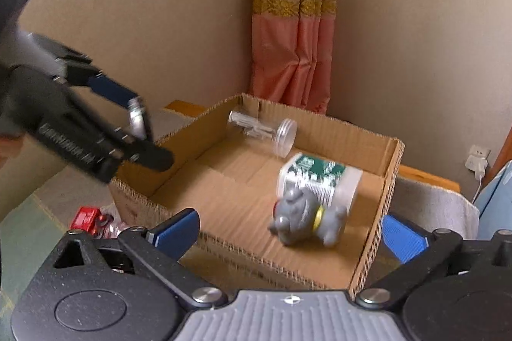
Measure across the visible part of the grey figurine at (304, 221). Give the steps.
True size ≈ 7.0 cm
Opposite edges: (274, 206), (339, 238)
Size in pixels = √((339 - 274)² + (238 - 206)²) = 72 px
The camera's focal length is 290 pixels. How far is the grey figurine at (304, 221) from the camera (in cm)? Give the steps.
Depth = focal length · true size / size in pixels = 290 · 7.0 / 72 = 28.2 cm
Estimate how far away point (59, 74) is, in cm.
14.4
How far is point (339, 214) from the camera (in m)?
0.257
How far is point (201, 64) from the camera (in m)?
0.683
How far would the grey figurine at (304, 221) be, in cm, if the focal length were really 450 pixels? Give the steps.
Depth = focal length · true size / size in pixels = 450 · 7.0 / 72 = 43.8 cm
